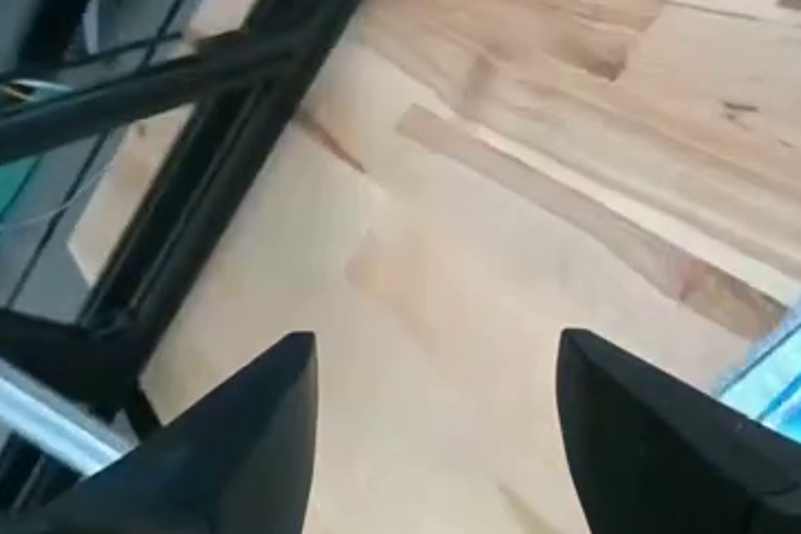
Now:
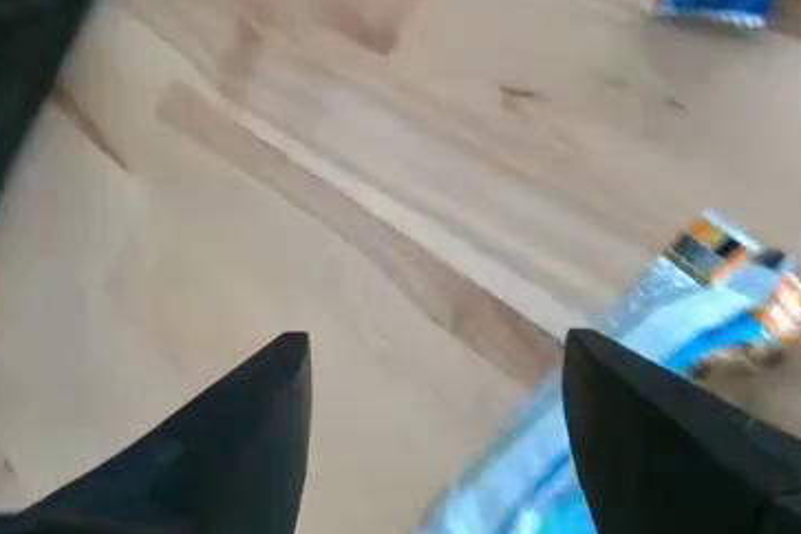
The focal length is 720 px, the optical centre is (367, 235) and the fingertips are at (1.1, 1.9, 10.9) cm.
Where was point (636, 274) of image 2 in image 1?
out of view
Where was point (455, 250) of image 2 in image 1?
[682, 234]
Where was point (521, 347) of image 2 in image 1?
[747, 310]
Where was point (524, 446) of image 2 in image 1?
[760, 373]
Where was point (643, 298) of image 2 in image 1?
out of view
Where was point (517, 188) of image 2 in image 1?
[740, 183]
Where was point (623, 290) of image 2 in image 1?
out of view
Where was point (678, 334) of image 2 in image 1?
out of view
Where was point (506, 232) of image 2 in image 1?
[730, 219]
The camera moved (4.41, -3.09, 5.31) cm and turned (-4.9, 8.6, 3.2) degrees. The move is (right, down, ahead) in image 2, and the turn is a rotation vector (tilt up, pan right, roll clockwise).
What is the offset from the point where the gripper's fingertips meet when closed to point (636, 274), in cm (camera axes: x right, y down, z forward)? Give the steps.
Same point in image 1: out of view, so can't triangulate
Depth by eye ≈ 17.5 cm
Right of the camera = (x - centre x) × depth / focal length = (636 - 367) × 17.5 / 720 = 6.5 cm
Down from the camera = (y - centre y) × depth / focal length = (274 - 235) × 17.5 / 720 = 0.9 cm
From the fingertips = (right, down, depth) - fingertips = (6.5, 0.9, 17.5) - (1.1, 1.9, 10.9) = (5.4, -1.0, 6.6) cm
Between the fingers? no
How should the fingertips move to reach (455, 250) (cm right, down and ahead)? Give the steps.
Same point in image 1: (682, 234)
Lens distortion: small
Corrected for the turn = (682, 234) rotated by (4.9, -8.6, -3.2) degrees = (559, 160)
Parallax in x = 559 - 455 = 104 px
Pixels from centre = 559 - 367 = 192 px
Depth = (focal length × move right - pixels from centre × move ahead) / parallax = (720 × 4.41 - 192 × 5.31) / 104 = (3175.2 - 1019.52) / 104 = 2155.68 / 104 = 20.7 cm
Right of the camera = (x - centre x) × depth / focal length = (455 - 367) × 20.7 / 720 = 2.5 cm
Down from the camera = (y - centre y) × depth / focal length = (250 - 235) × 20.7 / 720 = 0.4 cm
From the fingertips = (right, down, depth) - fingertips = (2.5, 0.4, 20.7) - (1.1, 1.9, 10.9) = (1.4, -1.5, 9.8) cm
Between the fingers? no
